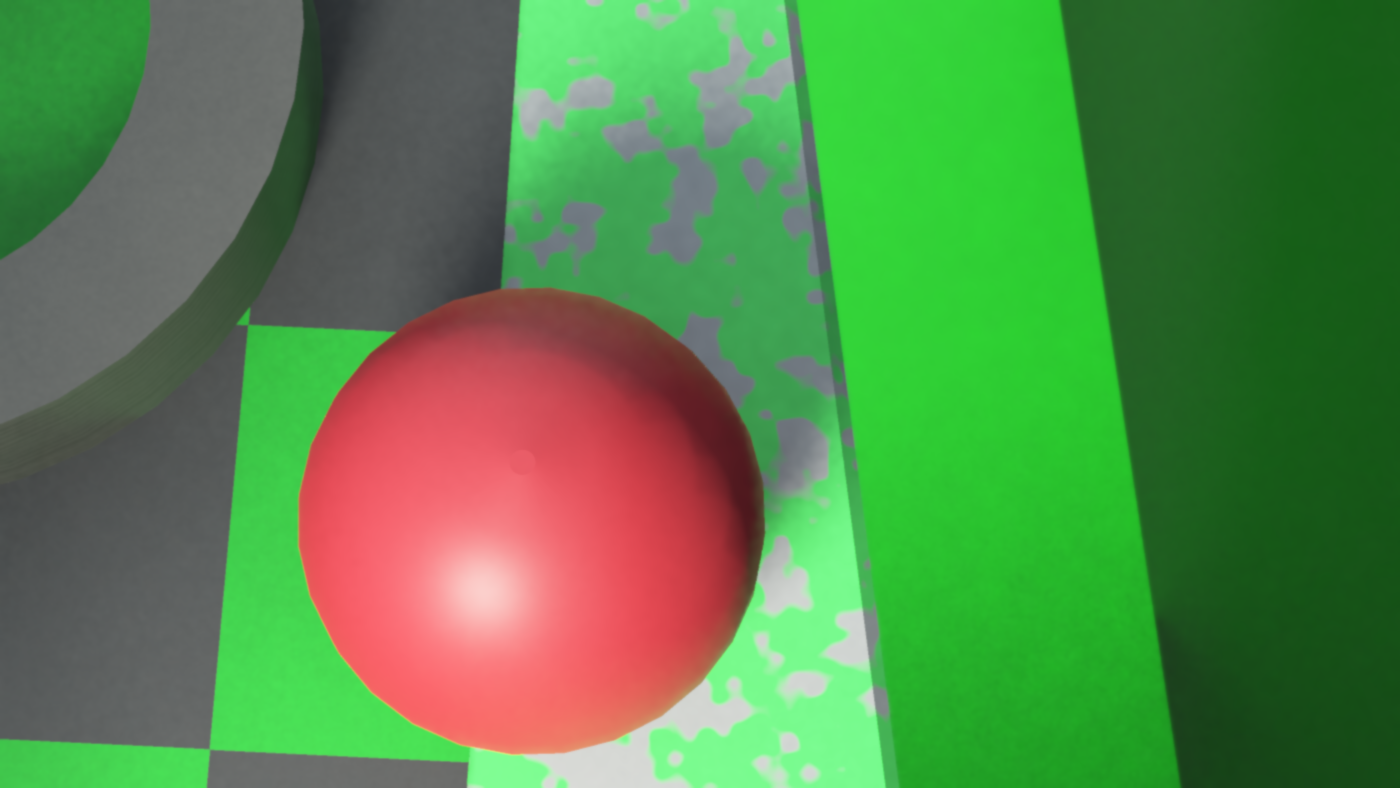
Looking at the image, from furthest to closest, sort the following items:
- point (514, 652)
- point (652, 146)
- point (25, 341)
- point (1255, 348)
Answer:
1. point (1255, 348)
2. point (652, 146)
3. point (25, 341)
4. point (514, 652)

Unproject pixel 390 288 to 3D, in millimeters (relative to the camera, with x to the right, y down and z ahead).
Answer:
(-41, -14, 414)

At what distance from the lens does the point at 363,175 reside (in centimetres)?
41.8

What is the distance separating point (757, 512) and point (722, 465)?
11 mm

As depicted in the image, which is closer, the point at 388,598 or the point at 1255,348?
the point at 388,598

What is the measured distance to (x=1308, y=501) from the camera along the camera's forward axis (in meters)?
0.89

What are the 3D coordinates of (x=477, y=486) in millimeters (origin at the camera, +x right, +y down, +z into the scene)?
(-25, 10, 349)

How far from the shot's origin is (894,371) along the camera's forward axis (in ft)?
3.88

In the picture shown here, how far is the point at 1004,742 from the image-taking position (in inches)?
44.99

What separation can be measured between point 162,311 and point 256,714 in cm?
5.4

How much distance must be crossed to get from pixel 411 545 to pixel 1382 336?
48.6 centimetres

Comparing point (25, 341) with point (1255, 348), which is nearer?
point (25, 341)

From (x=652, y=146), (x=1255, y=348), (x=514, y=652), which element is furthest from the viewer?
(x=1255, y=348)

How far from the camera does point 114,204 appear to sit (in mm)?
392

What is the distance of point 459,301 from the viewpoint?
0.37 m

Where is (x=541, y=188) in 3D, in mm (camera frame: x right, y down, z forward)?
(-21, -28, 419)

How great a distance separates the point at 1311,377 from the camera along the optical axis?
870mm

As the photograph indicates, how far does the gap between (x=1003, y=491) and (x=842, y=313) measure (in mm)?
92

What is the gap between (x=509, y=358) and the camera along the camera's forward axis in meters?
0.36

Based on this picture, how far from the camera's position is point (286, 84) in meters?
0.40

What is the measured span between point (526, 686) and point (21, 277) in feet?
0.29

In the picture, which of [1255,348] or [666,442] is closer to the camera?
[666,442]
